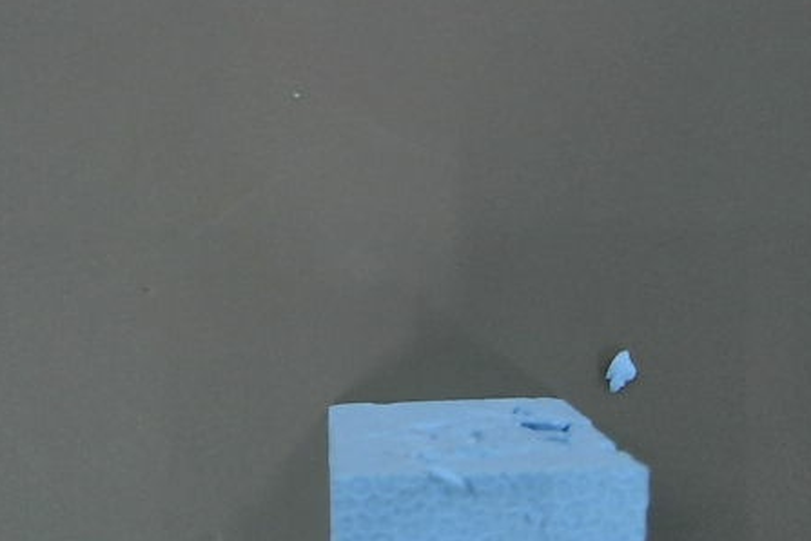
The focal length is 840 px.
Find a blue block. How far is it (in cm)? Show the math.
Position in the image: (490, 518)
Endpoints: (332, 522), (644, 522)
Size in the image = 644 - 332 = 312 px
Actual size ≈ 5.8 cm
Distance from the camera = focal length × actual size / size in the image = 840 × 5.8 / 312 = 15.6 cm
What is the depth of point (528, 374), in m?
0.218
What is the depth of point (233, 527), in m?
0.218
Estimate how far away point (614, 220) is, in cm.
21.8
